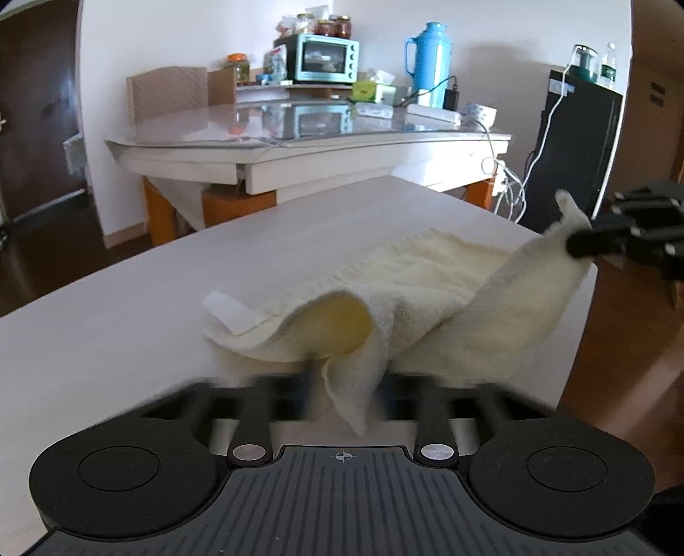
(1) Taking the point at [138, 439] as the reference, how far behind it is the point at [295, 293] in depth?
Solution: By about 21.6 centimetres.
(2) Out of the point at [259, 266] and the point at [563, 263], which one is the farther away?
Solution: The point at [259, 266], it's more distant.
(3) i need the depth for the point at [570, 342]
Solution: About 23.3 centimetres from the camera.
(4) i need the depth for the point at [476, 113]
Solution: About 85.1 centimetres from the camera.
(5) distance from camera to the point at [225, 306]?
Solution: About 25.0 centimetres.
